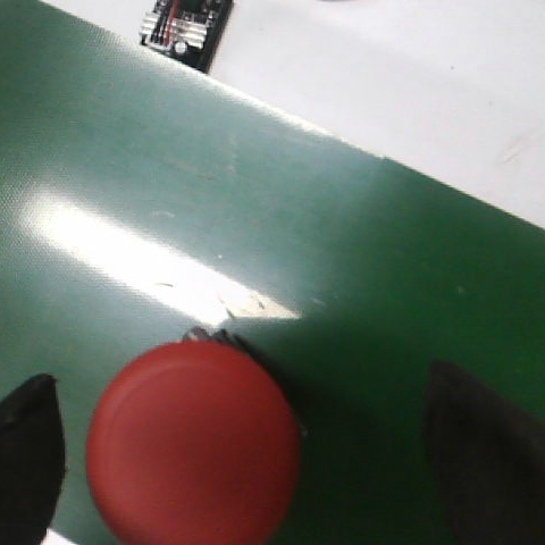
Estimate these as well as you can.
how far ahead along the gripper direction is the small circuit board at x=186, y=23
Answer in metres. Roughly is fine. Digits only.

0.18

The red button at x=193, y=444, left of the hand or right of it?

left

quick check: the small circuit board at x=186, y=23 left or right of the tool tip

left

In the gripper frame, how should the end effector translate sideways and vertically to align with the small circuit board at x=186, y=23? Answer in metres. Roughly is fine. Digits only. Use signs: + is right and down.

[-0.03, -0.08]

